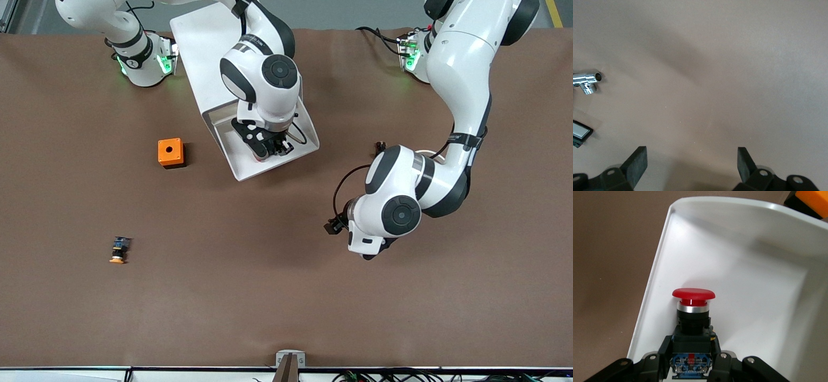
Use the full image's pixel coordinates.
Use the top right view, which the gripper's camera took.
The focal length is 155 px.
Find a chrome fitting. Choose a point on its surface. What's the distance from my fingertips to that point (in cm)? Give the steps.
Where the fingertips would meet: at (692, 155), depth: about 16.4 cm
Chrome fitting: at (587, 79), depth: about 26.0 cm
Forward = object depth - fingertip depth = 26.0 - 16.4 = 9.6 cm
Right of the fingertips: about -18.3 cm
Down from the fingertips: about -9.3 cm
Total distance = sqrt(forward^2 + right^2 + down^2) = sqrt(9.6^2 + (-18.3)^2 + (-9.3)^2) = 22.7 cm
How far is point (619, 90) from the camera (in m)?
0.288
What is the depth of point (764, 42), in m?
0.230
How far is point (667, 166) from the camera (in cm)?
37.6
